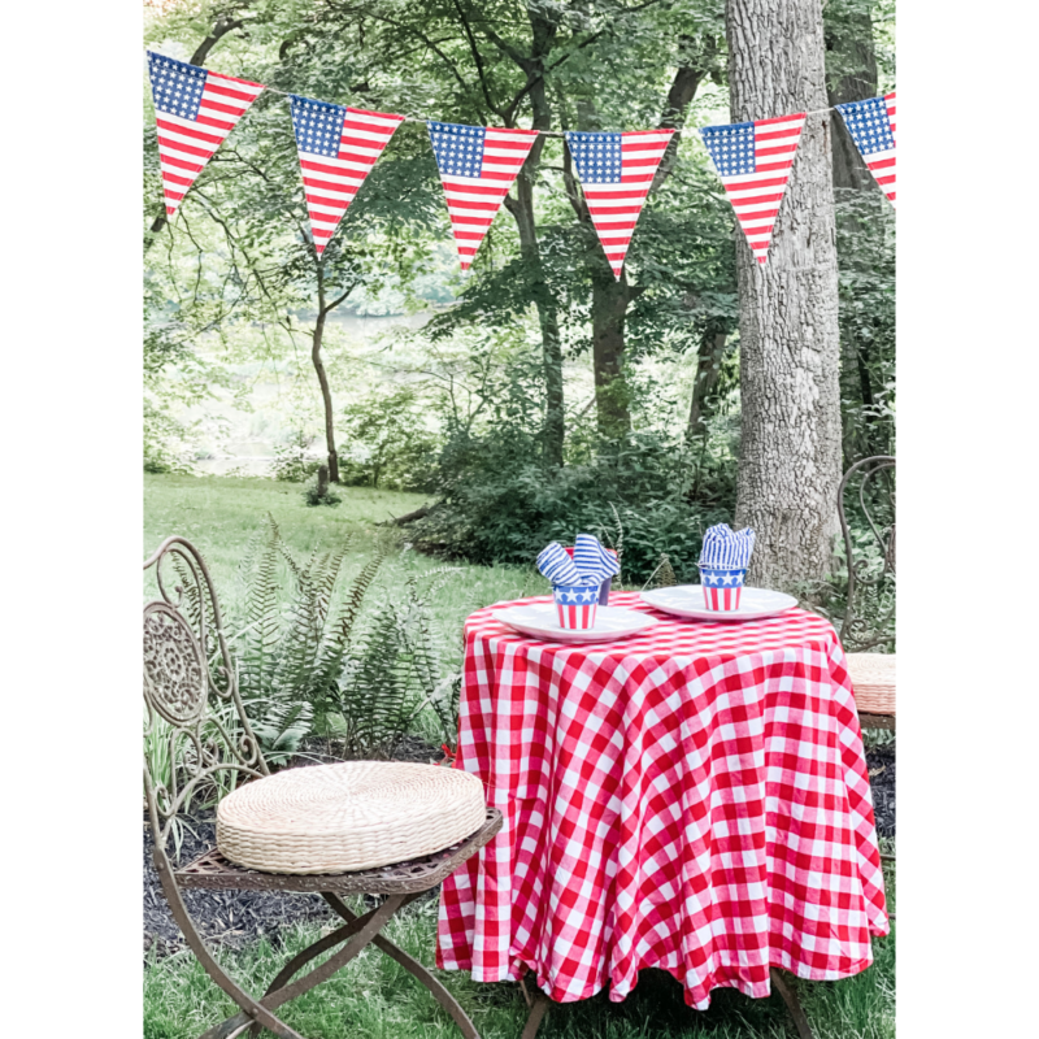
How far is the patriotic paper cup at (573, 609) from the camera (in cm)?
204.1
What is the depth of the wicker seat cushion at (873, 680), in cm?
258.6
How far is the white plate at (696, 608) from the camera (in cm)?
229.1
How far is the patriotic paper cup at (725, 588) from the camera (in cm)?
221.5
